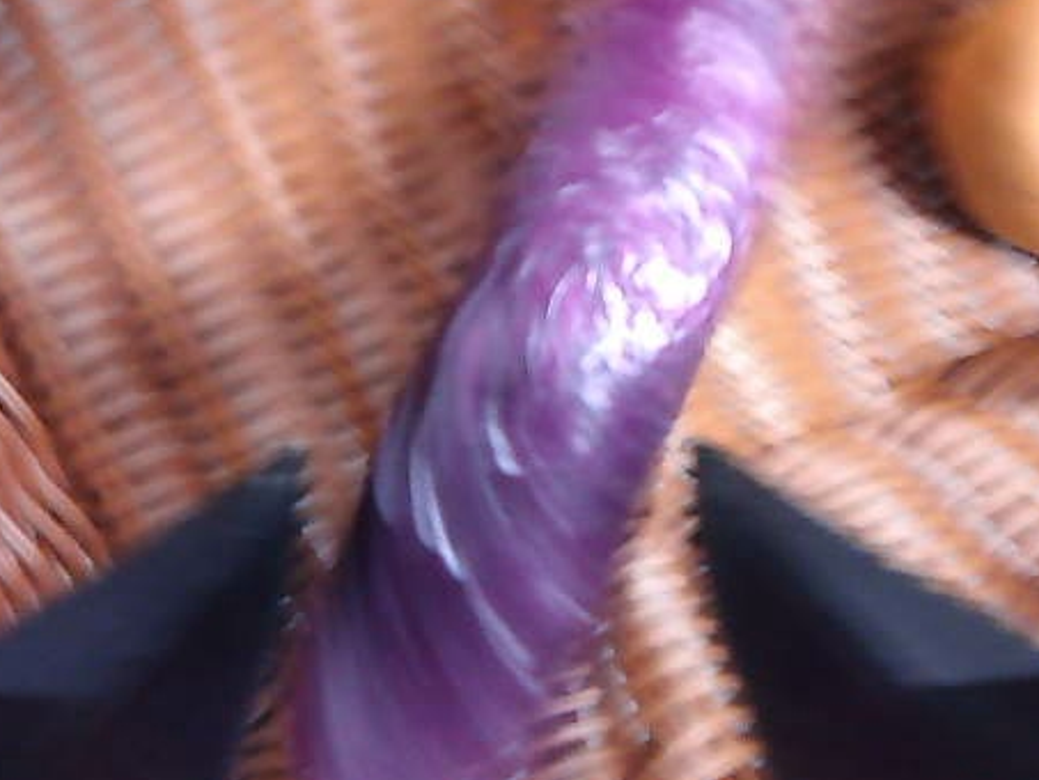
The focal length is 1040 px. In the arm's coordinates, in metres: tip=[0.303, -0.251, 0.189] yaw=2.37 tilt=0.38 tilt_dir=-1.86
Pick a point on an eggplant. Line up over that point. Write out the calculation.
Eggplant: pixel (583, 336)
Where the gripper would land: (496, 476)
Offset right in the image ~ 0.014 m
Offset up in the image ~ 0.020 m
Image right, in the arm's axes = (cos(yaw), sin(yaw)) = (cos(2.37), sin(2.37)) = (-0.717, 0.697)
Image up, in the arm's axes = (-sin(yaw), cos(yaw)) = (-0.697, -0.717)
Move = offset right * image right + offset up * image up = 0.014 * (-0.717, 0.697) + 0.020 * (-0.697, -0.717) = (-0.024, -0.005) m
Target = tip + move = (0.303, -0.251) + (-0.024, -0.005) = (0.279, -0.256) m
Distance to move = sqrt((-0.024)**2 + (-0.005)**2) = 0.025 m
Lined up before the move (within 0.02 m)? 0.025 >= 0.02, so no
